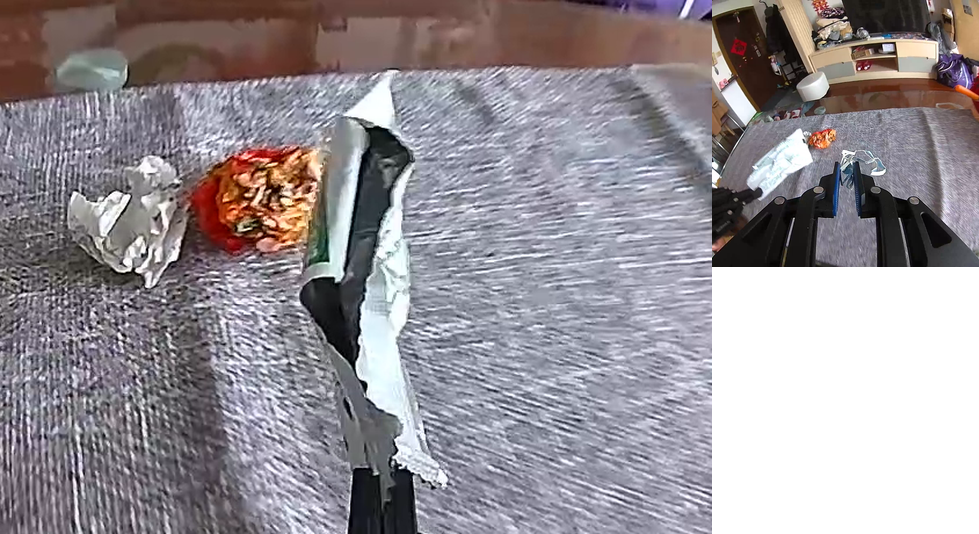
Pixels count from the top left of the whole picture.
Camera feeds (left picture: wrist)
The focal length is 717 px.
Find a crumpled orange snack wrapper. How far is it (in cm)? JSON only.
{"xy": [262, 198], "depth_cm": 28.2}
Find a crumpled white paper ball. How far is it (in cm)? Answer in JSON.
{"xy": [131, 236], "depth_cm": 27.6}
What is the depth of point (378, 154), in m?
0.129
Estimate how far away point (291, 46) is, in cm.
43.6
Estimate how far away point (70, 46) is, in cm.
40.4
